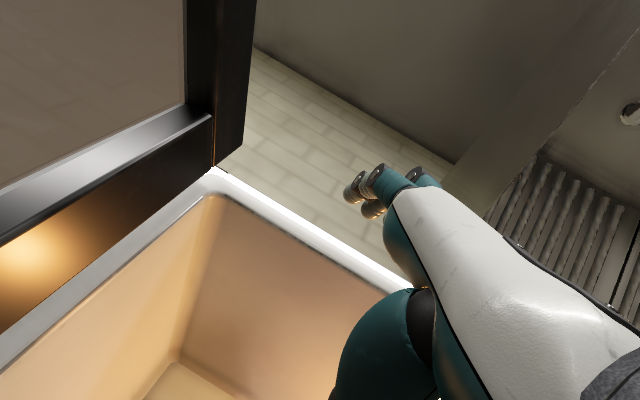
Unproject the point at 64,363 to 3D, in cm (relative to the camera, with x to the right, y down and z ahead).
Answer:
(-15.4, 9.8, 21.0)

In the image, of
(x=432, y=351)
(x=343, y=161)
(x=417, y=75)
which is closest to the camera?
(x=432, y=351)

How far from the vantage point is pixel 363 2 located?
3.869 feet

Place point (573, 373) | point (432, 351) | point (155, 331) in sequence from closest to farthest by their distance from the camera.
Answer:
point (573, 373) < point (432, 351) < point (155, 331)

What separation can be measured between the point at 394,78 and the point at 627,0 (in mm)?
725

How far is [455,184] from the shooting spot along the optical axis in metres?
0.939

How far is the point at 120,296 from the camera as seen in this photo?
0.760ft

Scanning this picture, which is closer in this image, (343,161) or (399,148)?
(343,161)

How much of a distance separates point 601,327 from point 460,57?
1275 mm

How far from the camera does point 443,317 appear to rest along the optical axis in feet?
0.275

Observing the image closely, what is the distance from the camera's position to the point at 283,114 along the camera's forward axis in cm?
114.0

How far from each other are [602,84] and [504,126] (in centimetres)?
23.3

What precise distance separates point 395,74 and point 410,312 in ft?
4.243

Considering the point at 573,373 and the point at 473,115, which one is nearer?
the point at 573,373

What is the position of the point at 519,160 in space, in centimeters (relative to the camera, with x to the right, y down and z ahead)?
(37.2, -7.4, 65.1)

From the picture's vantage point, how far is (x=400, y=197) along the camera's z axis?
136mm

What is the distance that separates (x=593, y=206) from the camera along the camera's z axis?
851mm

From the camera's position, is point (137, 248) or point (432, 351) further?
point (137, 248)

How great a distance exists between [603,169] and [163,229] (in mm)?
1073

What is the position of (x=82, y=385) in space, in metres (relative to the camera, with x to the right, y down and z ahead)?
(-0.174, 0.136, 0.257)

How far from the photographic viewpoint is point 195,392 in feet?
1.541

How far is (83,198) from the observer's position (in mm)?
152

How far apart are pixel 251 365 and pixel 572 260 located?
78.1 cm
